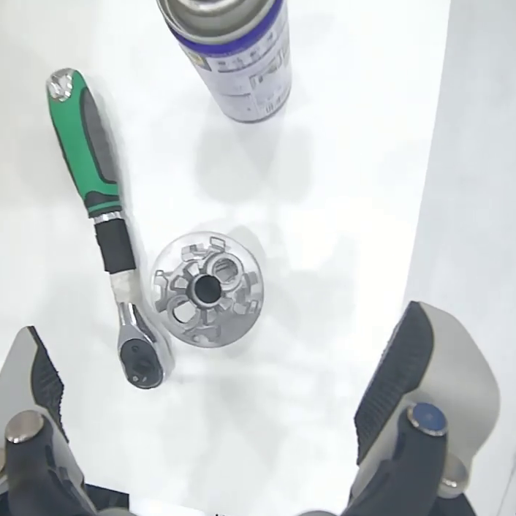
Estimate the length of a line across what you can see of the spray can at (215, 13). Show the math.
Actual size ≈ 4.3 cm
Opposite edges: (163, 17), (286, 9)
Apparent size = sqrt((286 - 163)^2 + (17 - 9)^2) = 123 px
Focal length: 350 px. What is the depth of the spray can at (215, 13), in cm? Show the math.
Distance = focal length * actual size / apparent size = 350 * 4.3 / 123 = 12.2 cm
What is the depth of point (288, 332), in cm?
22.7
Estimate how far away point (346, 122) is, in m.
0.20
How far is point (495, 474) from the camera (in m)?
0.79
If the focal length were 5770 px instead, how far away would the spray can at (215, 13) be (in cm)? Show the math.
Distance = focal length * actual size / apparent size = 5770 * 4.3 / 123 = 201.7 cm
